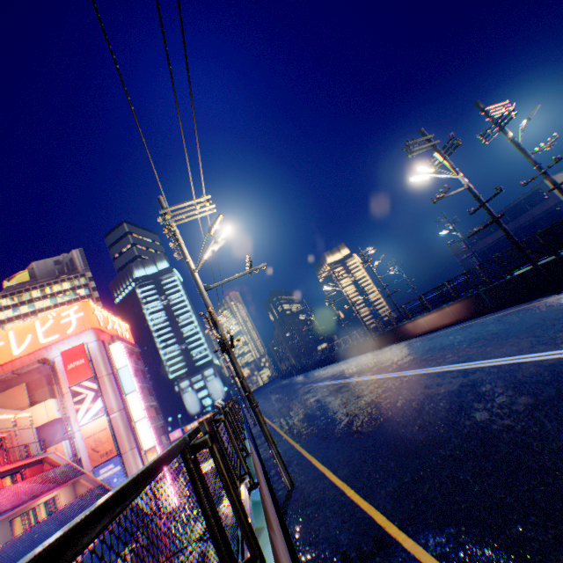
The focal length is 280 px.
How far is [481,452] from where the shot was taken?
15.3ft

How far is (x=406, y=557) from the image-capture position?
3.51 m

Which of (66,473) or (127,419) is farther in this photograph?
(127,419)

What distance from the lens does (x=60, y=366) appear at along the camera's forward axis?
33594 millimetres

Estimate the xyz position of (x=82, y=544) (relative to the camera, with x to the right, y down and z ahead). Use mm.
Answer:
(-525, 695, 742)

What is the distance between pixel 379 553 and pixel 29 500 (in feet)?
91.5

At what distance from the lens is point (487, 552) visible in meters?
3.05

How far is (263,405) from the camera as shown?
3450 centimetres

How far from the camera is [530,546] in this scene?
287 cm

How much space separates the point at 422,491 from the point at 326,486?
2.54 metres

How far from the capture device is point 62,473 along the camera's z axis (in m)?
25.0

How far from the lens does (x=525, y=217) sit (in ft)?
118

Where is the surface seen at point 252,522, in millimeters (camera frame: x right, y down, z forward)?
(-3253, 27477, 32031)

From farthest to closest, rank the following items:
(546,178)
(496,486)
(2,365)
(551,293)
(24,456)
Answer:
(2,365)
(24,456)
(546,178)
(551,293)
(496,486)

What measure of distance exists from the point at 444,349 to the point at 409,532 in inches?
426

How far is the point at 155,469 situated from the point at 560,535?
4040 mm

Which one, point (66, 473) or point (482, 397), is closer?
point (482, 397)

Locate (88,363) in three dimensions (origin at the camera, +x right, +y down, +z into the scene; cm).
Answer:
(-2285, 973, 3331)

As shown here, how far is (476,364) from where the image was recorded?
349 inches

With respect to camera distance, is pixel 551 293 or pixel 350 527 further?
pixel 551 293

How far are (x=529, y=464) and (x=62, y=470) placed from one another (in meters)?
34.9

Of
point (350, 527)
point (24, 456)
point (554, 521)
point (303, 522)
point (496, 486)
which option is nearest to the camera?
point (554, 521)

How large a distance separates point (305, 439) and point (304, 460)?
2254 mm
